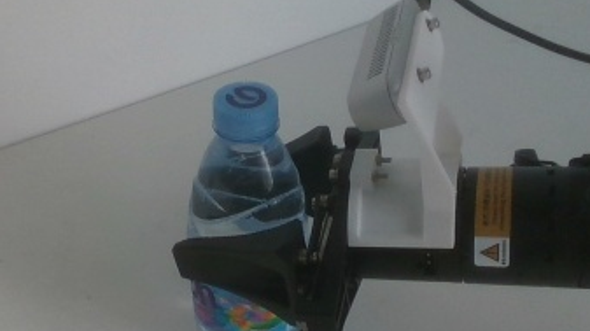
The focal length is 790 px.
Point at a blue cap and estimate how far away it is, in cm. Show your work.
Position in the image: (244, 102)
Edges: (214, 112), (277, 112)
Span in the image = 277 - 214 = 63 px
Real span: about 2.8 cm
Depth = focal length * real span / span in the image = 790 * 2.8 / 63 = 35.1 cm
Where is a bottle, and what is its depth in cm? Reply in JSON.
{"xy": [247, 197], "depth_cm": 37.3}
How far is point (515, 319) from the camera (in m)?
0.47
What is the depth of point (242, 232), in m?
0.38
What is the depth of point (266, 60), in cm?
69.3
